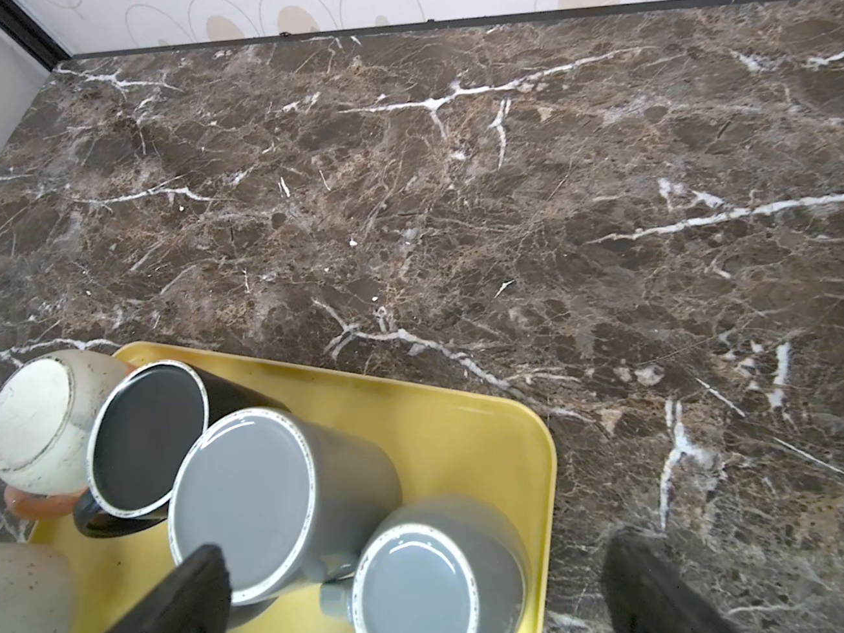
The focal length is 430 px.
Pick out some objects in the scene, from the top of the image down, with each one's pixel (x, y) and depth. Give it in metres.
black mug: [139, 439]; 0.241 m
gray mug: [289, 502]; 0.186 m

